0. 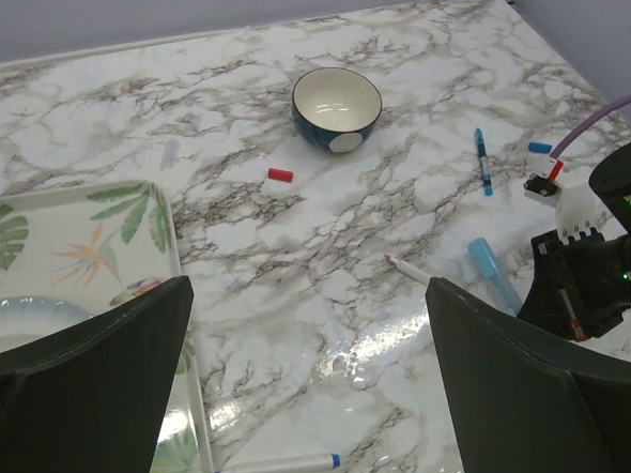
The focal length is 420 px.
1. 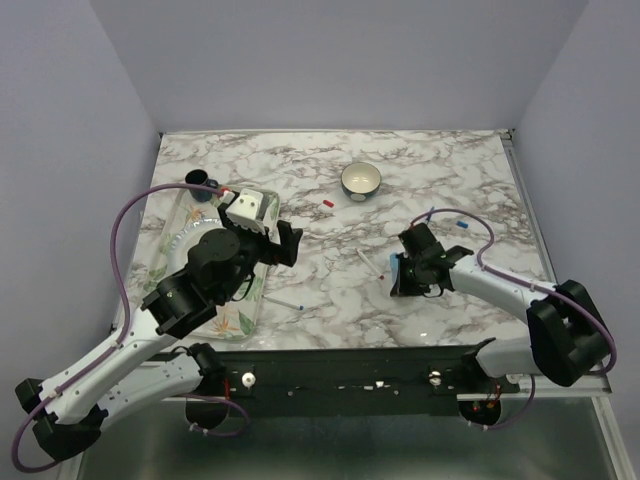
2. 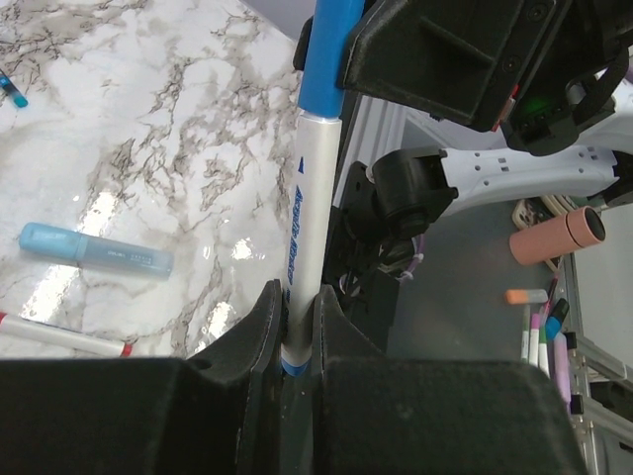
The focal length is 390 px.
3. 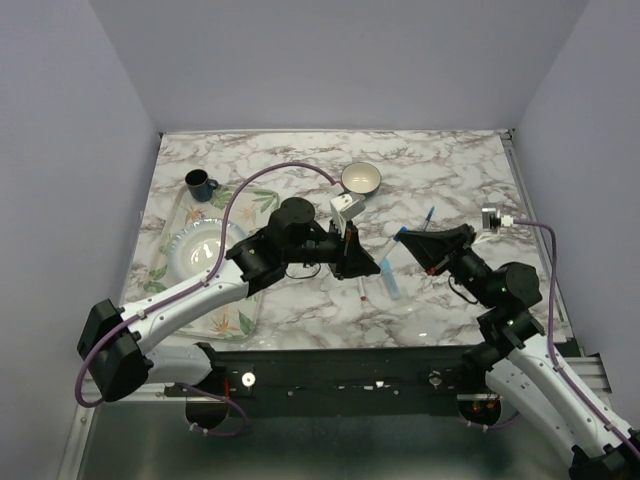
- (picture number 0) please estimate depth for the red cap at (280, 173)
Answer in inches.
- approx. 21in
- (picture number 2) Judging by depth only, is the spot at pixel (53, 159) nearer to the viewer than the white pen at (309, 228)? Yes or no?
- no
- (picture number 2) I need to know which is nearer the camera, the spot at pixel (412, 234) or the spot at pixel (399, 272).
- the spot at pixel (412, 234)
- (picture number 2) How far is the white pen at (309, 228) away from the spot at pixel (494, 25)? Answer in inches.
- approx. 4in
